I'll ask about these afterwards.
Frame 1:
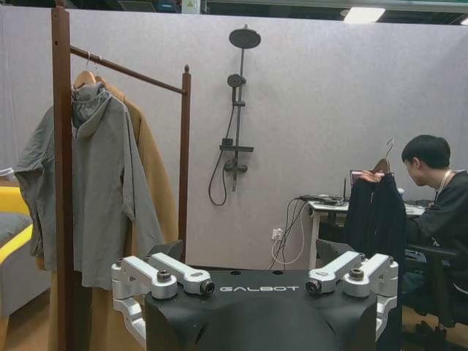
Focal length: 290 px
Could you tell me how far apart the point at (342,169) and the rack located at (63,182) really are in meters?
2.10
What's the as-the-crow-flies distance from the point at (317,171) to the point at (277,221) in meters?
0.54
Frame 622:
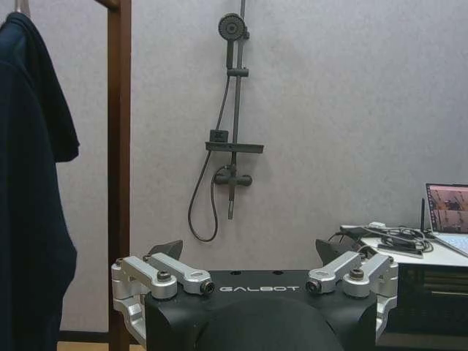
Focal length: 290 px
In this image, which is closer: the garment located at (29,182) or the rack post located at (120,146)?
garment
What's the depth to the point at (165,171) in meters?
1.50
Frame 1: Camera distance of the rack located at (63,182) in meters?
0.95
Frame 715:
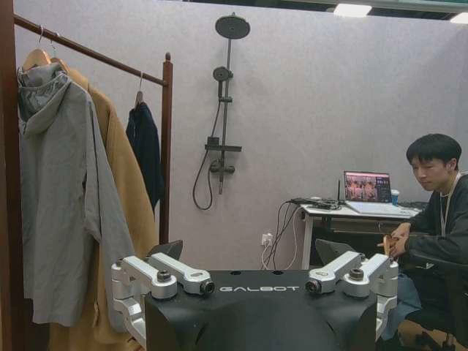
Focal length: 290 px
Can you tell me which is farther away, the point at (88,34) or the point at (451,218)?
point at (88,34)
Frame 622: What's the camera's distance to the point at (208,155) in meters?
1.48
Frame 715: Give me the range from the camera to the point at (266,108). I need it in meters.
2.24
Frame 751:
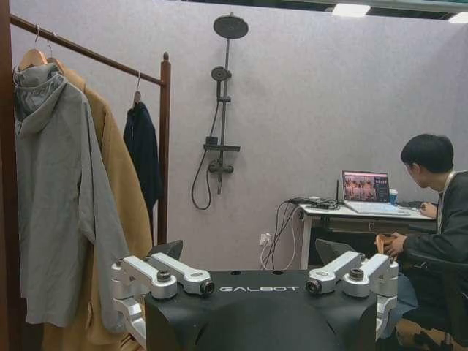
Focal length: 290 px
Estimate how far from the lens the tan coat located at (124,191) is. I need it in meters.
0.79
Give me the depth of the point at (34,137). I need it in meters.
0.76
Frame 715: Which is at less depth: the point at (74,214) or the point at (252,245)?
point at (74,214)
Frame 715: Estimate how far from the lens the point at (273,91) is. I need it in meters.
2.23
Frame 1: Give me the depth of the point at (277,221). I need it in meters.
2.50
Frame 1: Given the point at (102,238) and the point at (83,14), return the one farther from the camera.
point at (83,14)
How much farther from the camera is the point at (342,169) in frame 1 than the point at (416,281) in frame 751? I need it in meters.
1.12
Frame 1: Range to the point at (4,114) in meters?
2.48
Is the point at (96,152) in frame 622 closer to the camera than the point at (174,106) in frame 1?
Yes.
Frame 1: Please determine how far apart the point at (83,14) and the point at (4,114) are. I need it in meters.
1.11
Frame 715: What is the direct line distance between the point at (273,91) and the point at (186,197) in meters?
1.08
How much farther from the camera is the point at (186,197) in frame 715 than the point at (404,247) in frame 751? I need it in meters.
1.02
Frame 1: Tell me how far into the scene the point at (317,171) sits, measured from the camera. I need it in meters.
2.44
